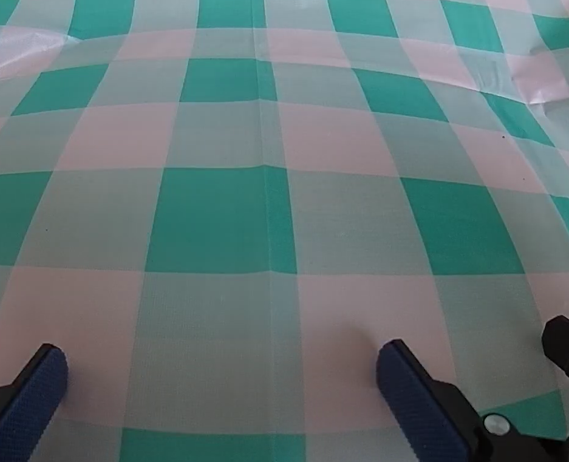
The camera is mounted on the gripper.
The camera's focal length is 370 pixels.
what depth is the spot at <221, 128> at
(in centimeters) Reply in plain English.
The camera is separated from the spot at <221, 128> by 18.9 cm.
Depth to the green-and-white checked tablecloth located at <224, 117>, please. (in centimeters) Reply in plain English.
The green-and-white checked tablecloth located at <224, 117> has a depth from the camera of 19.6 cm.
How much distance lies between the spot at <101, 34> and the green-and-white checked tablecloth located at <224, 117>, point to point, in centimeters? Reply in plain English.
The Euclidean distance from the spot at <101, 34> to the green-and-white checked tablecloth located at <224, 117> measures 17.3 cm.
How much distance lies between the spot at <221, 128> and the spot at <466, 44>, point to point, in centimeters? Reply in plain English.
Measured in 3D, the distance from the spot at <221, 128> to the spot at <466, 44> is 26.0 cm.
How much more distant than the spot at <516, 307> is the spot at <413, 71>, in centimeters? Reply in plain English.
Relative to the spot at <516, 307>, the spot at <413, 71> is further back by 12.1 cm.
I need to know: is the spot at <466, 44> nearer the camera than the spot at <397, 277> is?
No.
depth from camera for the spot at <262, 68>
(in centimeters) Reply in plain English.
The spot at <262, 68> has a depth from the camera of 23.6 cm.
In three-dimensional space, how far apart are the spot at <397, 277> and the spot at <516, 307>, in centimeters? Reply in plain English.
Going straight from the spot at <397, 277> to the spot at <516, 307> covers 6.2 cm.
